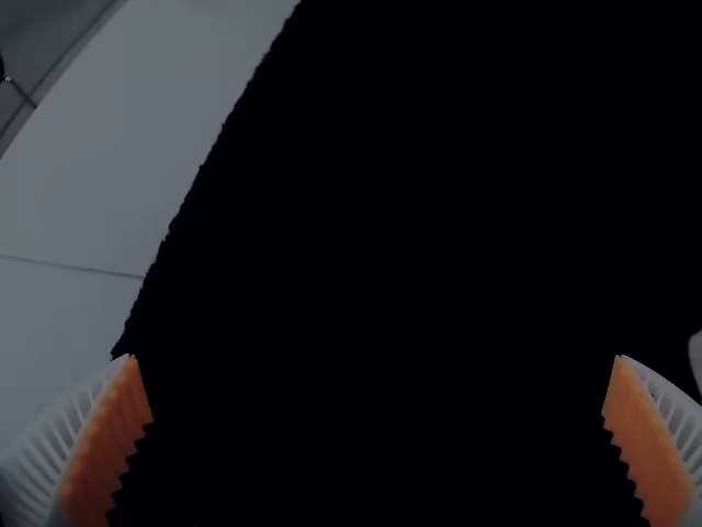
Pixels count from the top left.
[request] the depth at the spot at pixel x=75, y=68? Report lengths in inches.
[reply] Somewhere near 17.0 in.
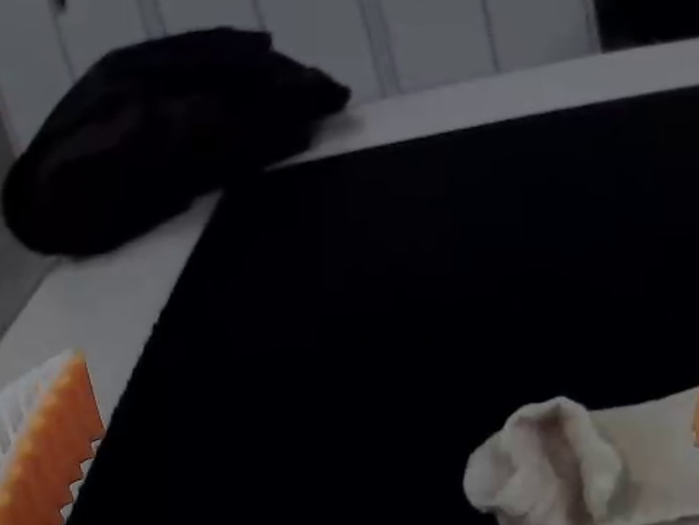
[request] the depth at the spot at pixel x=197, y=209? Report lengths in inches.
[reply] Somewhere near 35.4 in.
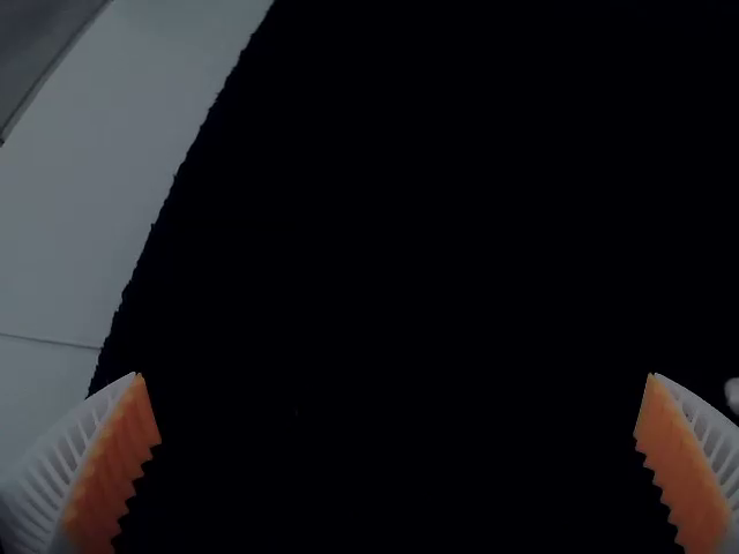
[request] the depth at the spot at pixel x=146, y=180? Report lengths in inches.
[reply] Somewhere near 13.8 in.
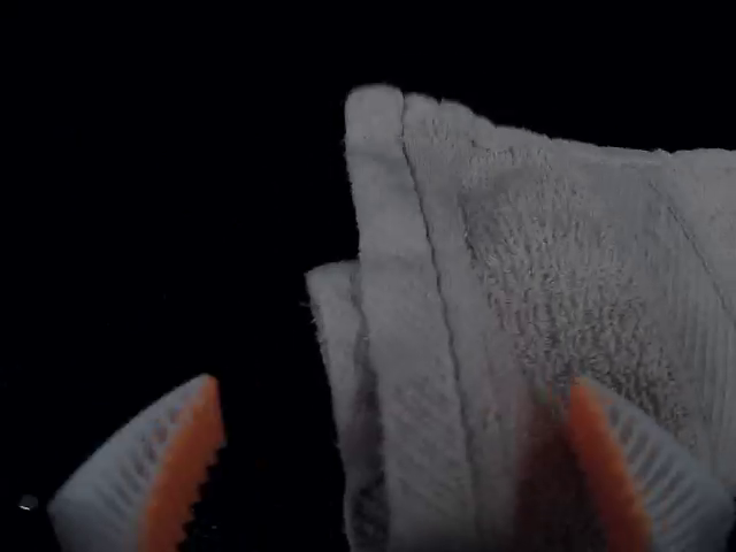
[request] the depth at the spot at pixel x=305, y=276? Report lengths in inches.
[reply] Somewhere near 6.4 in.
